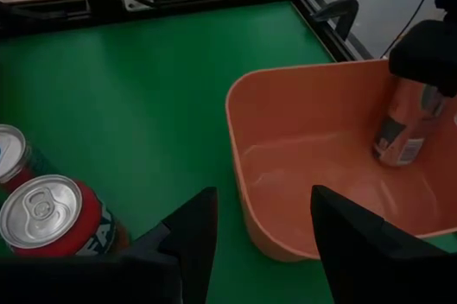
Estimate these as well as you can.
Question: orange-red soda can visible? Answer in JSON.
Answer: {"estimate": true}

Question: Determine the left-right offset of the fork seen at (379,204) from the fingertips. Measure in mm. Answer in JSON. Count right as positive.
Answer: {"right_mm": null}

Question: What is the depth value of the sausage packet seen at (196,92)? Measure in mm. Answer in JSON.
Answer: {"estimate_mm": null}

